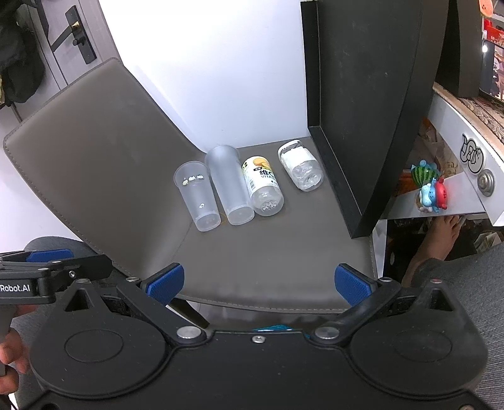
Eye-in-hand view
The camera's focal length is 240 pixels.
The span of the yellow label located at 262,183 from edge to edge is 5.7 cm.
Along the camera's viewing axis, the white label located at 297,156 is 45.0 cm out.
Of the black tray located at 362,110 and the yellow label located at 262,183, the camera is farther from the yellow label.
